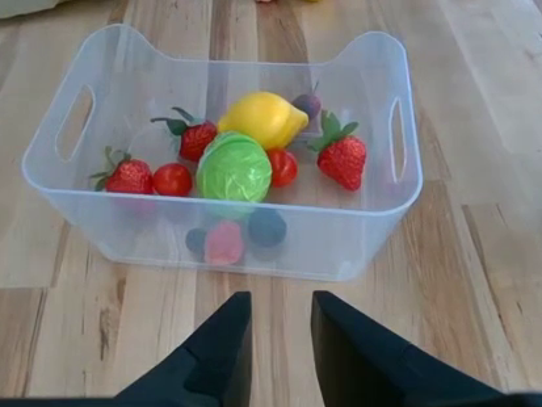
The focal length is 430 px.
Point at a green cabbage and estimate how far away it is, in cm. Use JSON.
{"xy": [232, 170], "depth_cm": 25.2}
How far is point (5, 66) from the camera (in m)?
0.389
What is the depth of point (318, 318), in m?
0.096
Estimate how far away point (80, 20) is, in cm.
42.4
